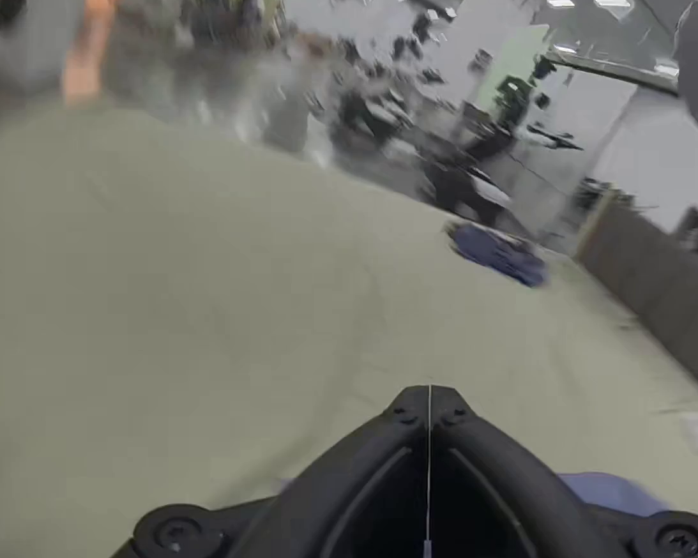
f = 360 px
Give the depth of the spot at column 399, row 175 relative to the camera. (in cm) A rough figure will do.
321 cm.
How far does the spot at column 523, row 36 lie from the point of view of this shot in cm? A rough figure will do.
325 cm.
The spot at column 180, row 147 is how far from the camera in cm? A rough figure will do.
83 cm.
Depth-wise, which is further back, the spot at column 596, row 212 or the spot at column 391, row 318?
The spot at column 596, row 212.
